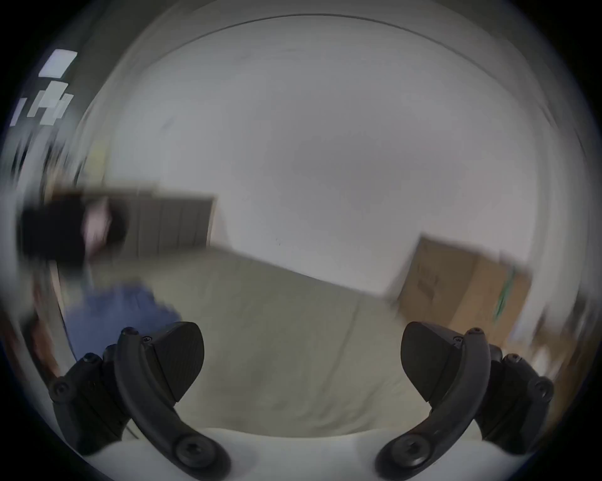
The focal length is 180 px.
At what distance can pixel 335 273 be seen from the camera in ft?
3.865

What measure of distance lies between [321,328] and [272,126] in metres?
1.292

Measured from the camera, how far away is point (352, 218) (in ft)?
3.625

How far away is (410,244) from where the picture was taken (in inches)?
41.22

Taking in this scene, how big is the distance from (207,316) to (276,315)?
27.2 centimetres

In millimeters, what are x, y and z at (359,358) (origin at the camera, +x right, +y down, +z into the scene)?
(197, 396, 495)

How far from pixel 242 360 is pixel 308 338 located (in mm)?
250

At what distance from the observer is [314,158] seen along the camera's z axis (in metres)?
1.093

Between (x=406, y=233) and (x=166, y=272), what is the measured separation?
4.720 ft

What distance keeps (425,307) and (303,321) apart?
622mm

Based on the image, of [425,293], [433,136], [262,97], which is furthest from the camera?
[262,97]

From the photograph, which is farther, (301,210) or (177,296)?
(301,210)

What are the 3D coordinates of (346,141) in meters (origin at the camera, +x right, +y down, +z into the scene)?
(0.300, -0.653, 1.031)

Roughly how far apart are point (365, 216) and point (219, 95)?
5.376 feet

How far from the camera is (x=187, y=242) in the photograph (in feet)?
3.517

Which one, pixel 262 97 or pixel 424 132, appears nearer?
pixel 424 132

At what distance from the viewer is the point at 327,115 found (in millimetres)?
1021

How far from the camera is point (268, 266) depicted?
118.3cm

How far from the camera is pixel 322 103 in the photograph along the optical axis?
1.012 metres

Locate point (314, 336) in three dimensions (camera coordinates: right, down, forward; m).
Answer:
(0.049, 0.349, 0.589)

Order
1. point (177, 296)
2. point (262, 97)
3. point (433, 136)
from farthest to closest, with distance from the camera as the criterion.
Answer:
point (262, 97) > point (433, 136) > point (177, 296)

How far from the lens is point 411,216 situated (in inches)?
40.13
